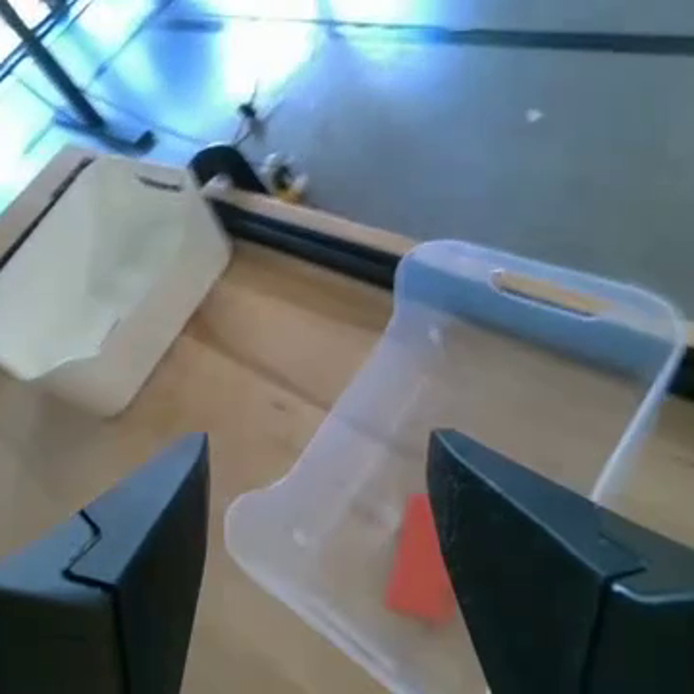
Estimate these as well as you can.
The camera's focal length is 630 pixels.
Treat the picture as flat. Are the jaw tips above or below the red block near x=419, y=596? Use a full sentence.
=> The jaw tips appear above the red block near x=419, y=596 in the picture.
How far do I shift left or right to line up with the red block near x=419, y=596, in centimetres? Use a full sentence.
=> For the fingers to line up with the red block near x=419, y=596, the hand should shift 6.9 cm to the right.
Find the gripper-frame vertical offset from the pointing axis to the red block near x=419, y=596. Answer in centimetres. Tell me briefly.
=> Shift 17.7 cm down.
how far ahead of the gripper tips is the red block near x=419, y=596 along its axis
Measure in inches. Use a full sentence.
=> The axial distance from the jaws to the red block near x=419, y=596 is 6.3 in.
